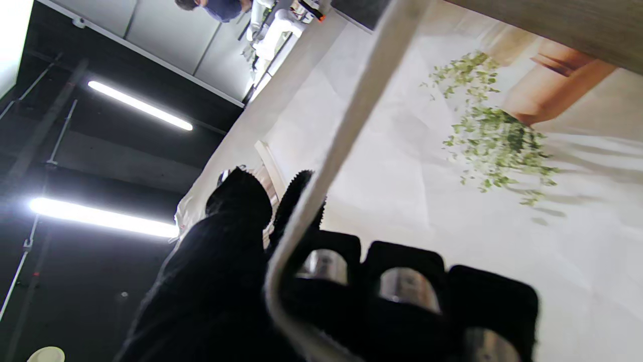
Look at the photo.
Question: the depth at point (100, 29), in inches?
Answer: 116.8 in

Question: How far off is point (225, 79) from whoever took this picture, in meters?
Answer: 3.612 m

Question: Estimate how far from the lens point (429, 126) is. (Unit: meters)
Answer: 0.474 m

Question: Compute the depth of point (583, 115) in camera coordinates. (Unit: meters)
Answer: 0.336 m

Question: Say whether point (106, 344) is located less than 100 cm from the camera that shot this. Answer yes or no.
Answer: no

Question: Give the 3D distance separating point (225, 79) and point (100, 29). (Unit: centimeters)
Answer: 137.6 cm

